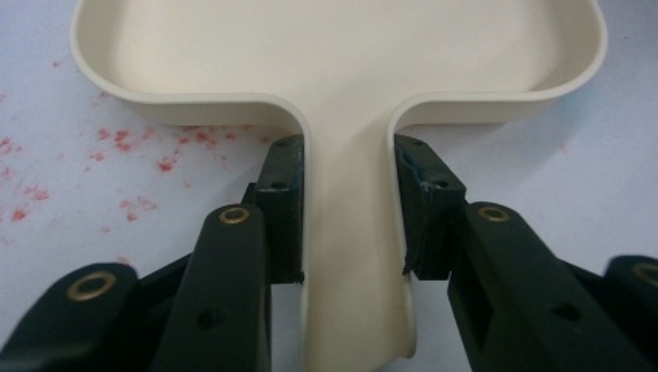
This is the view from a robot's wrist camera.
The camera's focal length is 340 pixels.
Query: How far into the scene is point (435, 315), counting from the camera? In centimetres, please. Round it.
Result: 11
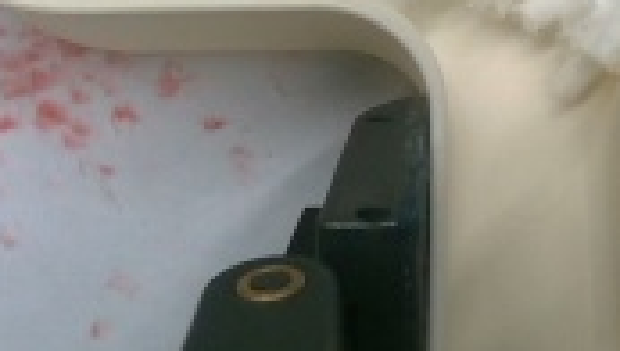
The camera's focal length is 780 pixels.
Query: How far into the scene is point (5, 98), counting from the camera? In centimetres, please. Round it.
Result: 13
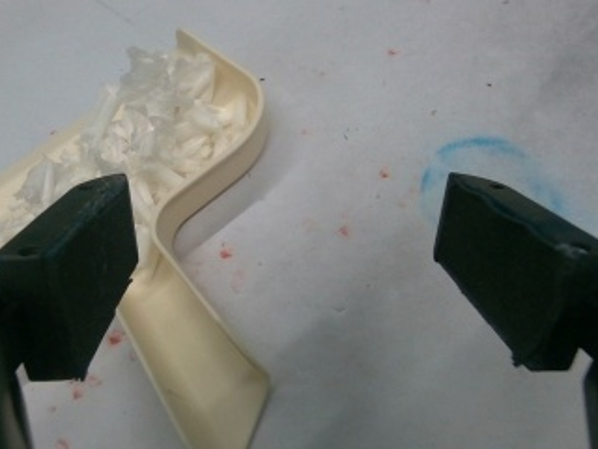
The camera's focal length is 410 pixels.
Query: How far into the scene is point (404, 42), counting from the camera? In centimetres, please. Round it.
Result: 20
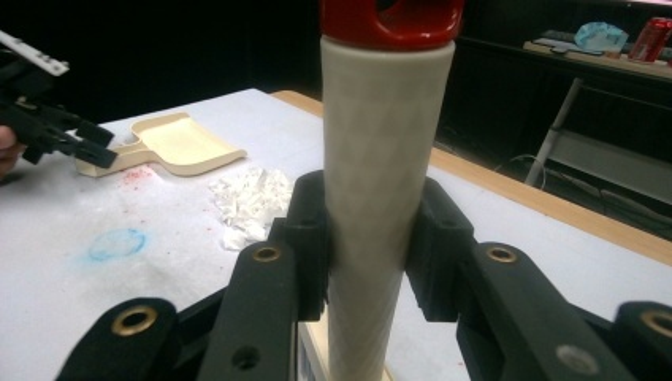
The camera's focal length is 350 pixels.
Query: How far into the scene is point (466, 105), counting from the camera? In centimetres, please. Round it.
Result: 197
